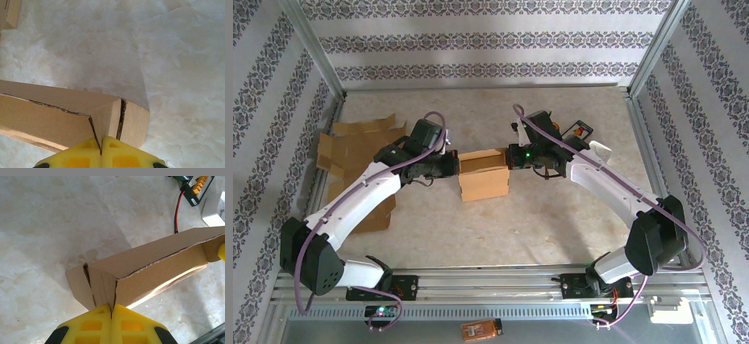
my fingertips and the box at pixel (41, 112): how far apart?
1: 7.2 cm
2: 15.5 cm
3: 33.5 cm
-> 1
